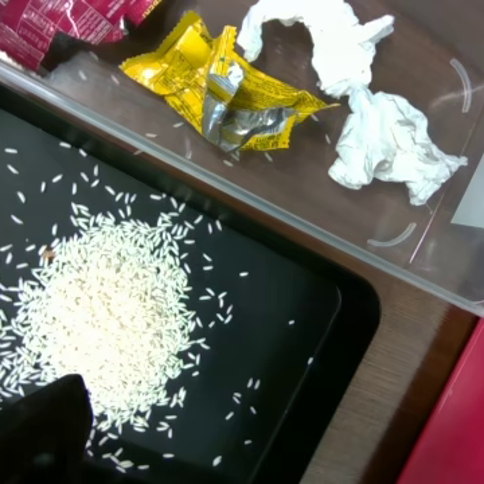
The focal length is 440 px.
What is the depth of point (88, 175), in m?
0.247
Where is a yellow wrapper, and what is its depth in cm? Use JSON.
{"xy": [242, 106], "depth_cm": 24.2}
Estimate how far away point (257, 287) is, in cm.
28.1
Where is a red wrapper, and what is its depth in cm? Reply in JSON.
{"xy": [24, 22], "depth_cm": 21.4}
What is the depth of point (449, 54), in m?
0.307
